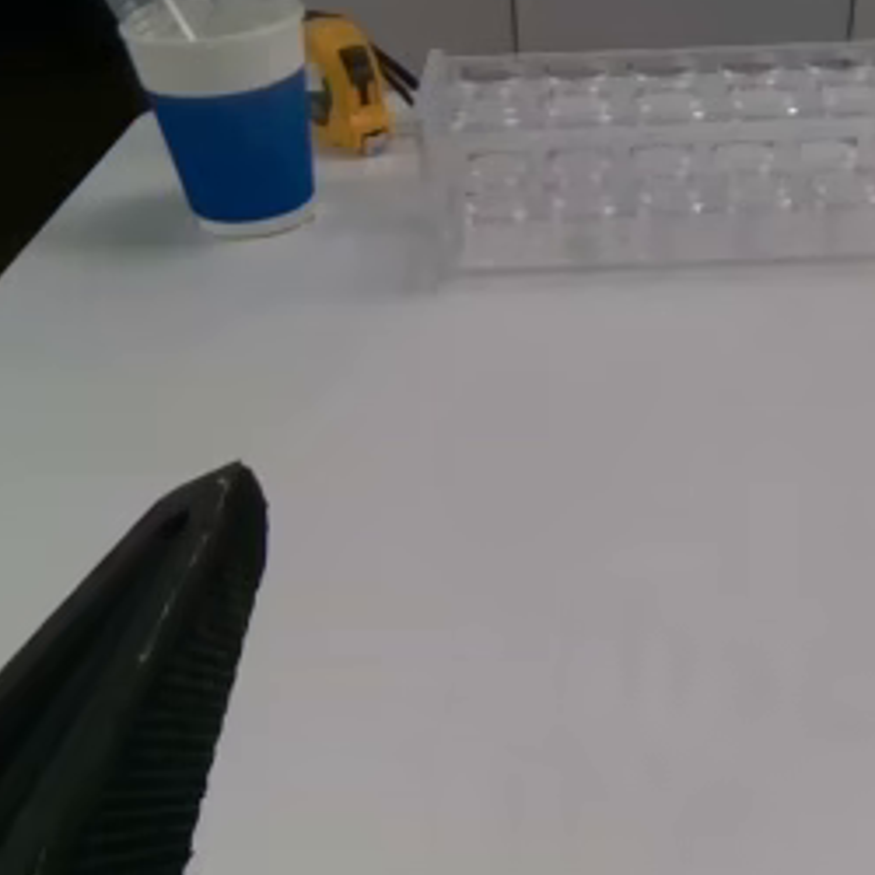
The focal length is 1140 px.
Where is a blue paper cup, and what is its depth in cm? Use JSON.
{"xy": [222, 78], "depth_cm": 47.4}
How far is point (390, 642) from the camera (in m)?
0.319
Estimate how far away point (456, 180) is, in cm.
46.4
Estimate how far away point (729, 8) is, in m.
1.318
